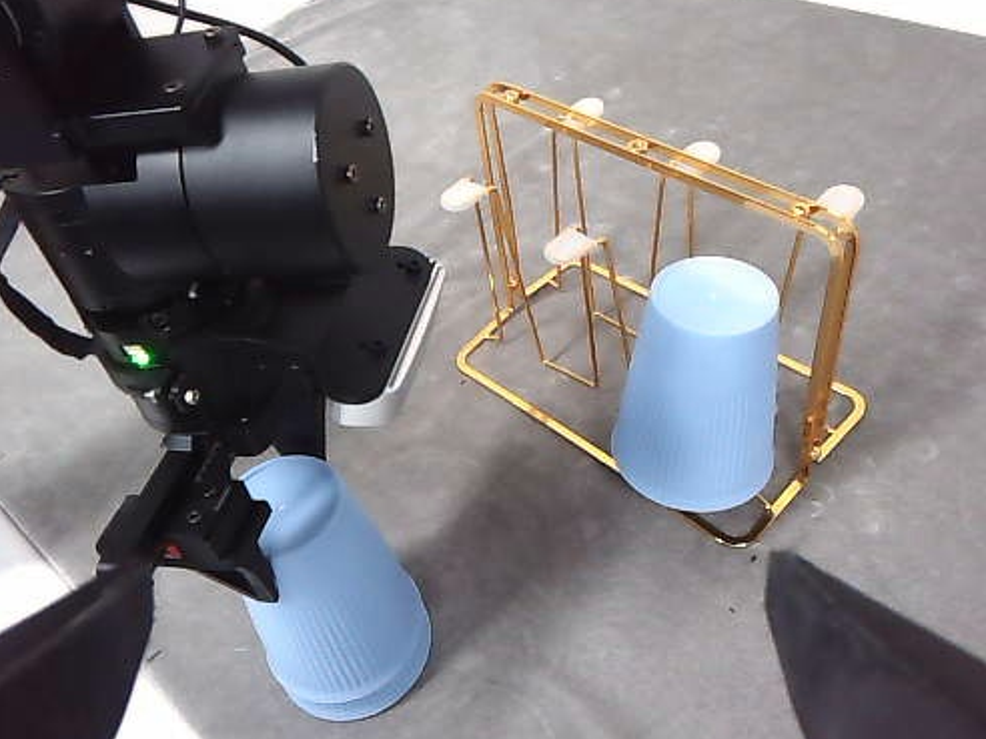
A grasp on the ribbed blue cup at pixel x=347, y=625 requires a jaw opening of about 3 in.
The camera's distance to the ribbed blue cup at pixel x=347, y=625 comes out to 16 in.
